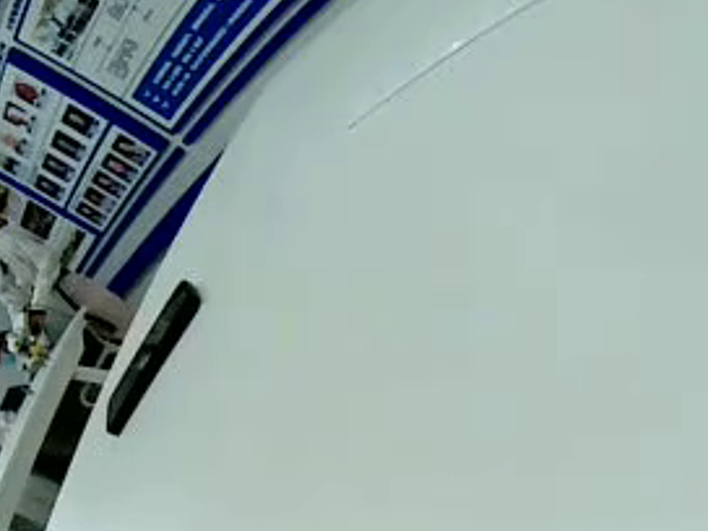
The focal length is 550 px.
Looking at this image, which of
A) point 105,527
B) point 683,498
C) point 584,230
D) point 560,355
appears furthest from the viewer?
point 105,527

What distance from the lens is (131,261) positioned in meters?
3.36

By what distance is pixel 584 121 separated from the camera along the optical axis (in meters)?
0.20

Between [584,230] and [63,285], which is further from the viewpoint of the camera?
[63,285]

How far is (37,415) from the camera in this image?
5.217 ft

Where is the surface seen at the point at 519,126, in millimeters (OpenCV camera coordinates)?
(74, -66, 239)

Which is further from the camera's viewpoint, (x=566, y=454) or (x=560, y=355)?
(x=560, y=355)

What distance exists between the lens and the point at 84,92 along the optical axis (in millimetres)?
2439

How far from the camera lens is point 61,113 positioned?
2.54 meters

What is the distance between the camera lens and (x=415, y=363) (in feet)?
0.63

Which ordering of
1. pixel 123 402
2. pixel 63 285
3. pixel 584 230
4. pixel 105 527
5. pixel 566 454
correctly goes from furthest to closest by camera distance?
pixel 63 285 > pixel 123 402 > pixel 105 527 > pixel 584 230 > pixel 566 454

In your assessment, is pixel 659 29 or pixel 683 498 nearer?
pixel 683 498

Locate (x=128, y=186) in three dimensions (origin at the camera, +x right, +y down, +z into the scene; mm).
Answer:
(-1227, -495, 2891)

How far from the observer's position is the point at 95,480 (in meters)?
0.45

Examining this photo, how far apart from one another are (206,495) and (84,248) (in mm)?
3507

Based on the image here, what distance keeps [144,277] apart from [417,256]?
3511 mm

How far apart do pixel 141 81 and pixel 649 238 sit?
8.636 ft

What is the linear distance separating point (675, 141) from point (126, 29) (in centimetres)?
251.6

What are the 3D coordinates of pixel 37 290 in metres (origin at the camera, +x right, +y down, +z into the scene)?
(-1.265, 0.036, 1.973)

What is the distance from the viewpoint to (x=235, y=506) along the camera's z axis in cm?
22.4

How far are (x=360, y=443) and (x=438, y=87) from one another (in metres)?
0.25

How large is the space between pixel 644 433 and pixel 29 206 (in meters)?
3.68

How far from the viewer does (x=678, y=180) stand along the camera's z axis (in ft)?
0.48
